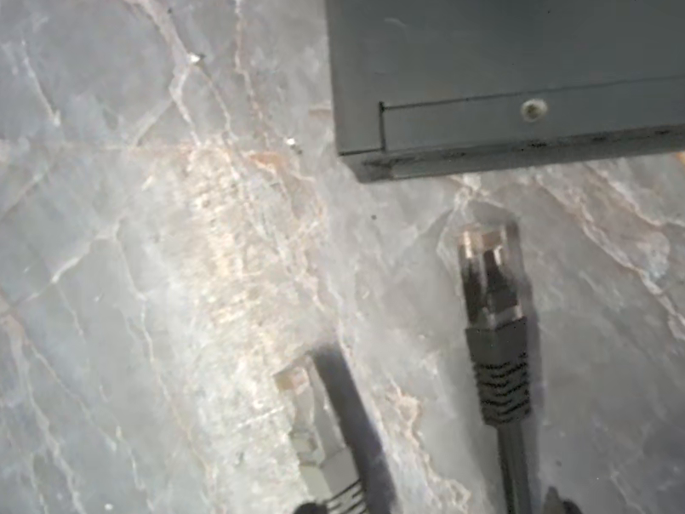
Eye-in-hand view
closest to lens, the spot at pixel x=47, y=17 or the spot at pixel x=447, y=7:
spot at pixel x=447, y=7
distant one of the spot at pixel x=241, y=24, the spot at pixel x=637, y=122:
spot at pixel x=241, y=24
depth reading for the spot at pixel x=548, y=308 (inches):
5.4
camera depth of the spot at pixel x=309, y=357 (inches):
5.8
